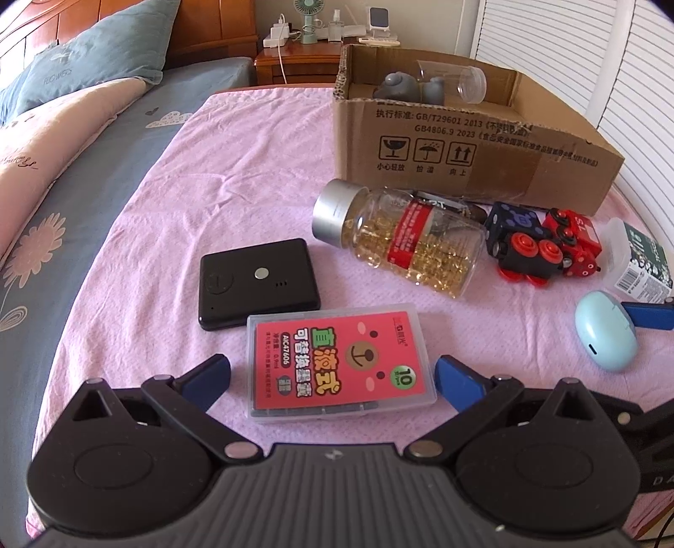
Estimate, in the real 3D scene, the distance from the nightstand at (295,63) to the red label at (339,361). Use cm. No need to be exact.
About 88 centimetres.

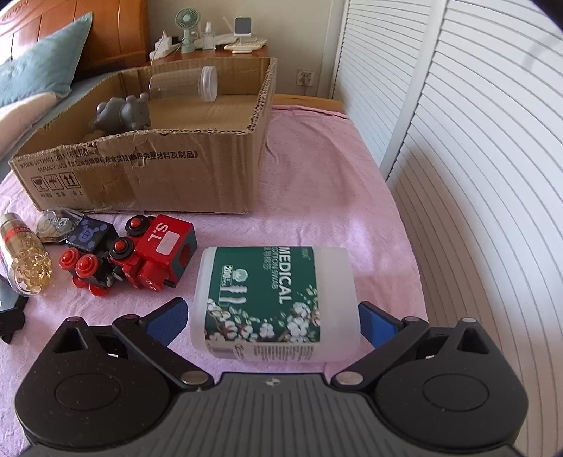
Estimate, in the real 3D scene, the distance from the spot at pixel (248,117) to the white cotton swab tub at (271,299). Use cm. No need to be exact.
About 24 centimetres.

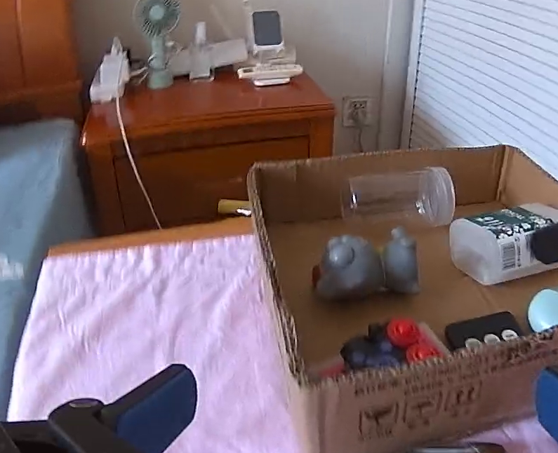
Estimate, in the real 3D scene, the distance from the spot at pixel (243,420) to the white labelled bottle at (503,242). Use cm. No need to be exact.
About 21 centimetres.

